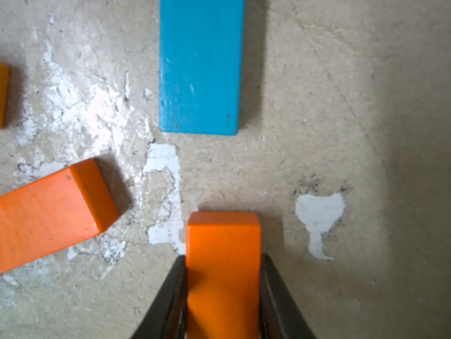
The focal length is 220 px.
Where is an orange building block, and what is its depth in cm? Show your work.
Location: (223, 235)
Endpoints: (187, 275), (259, 275)
Apparent size = 259 - 187 = 72 px
True size ~ 2.7 cm
Distance from the camera = focal length * true size / apparent size = 220 * 2.7 / 72 = 8.2 cm
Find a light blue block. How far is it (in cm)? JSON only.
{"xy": [210, 56], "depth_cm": 7.6}
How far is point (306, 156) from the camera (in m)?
0.094
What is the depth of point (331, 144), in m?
0.093
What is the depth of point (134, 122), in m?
0.097
